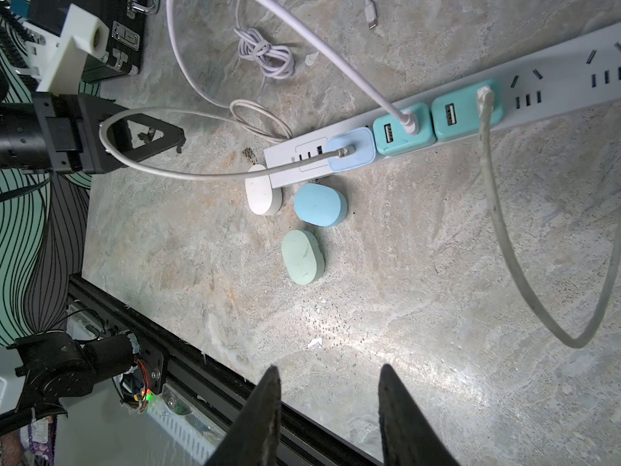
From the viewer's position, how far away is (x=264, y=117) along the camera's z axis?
353 mm

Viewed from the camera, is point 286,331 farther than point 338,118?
Yes

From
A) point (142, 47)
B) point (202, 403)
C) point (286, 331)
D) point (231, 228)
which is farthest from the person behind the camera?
point (142, 47)

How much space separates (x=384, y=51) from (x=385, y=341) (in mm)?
284

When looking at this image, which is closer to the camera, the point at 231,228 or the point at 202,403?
the point at 231,228

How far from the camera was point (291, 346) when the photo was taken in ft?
1.07

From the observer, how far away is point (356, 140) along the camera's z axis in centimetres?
21.3

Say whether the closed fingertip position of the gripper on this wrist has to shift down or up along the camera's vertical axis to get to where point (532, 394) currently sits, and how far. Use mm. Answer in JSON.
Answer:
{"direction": "down", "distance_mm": 74}

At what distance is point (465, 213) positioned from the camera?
23.2cm

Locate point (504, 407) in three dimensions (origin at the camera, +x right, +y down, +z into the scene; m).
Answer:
(0.165, 0.138, 0.215)

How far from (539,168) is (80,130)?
40.3cm

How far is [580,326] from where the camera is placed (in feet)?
0.63

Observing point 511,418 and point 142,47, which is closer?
point 511,418

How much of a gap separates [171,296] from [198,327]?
7.9cm

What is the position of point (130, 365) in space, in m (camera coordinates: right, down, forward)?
(-0.309, 0.213, 0.470)

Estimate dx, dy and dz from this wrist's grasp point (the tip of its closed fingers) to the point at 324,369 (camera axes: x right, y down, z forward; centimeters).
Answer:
(1.2, 9.6, 20.6)

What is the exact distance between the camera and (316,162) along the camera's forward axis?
0.27m

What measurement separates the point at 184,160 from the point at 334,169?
0.970 feet

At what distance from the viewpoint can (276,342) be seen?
0.34 m

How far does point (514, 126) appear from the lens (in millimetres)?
198

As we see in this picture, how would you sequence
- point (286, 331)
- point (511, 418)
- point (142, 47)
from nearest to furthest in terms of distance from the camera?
point (511, 418) < point (286, 331) < point (142, 47)

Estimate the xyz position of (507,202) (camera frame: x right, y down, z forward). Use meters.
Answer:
(0.170, -0.025, 0.216)

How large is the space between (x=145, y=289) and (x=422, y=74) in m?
0.54

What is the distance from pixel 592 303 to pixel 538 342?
0.05 m

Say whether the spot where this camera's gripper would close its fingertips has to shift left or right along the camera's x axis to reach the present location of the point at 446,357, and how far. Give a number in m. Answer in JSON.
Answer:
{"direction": "right", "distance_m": 0.121}

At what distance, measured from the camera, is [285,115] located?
336 mm

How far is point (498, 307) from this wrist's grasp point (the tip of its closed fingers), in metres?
0.20
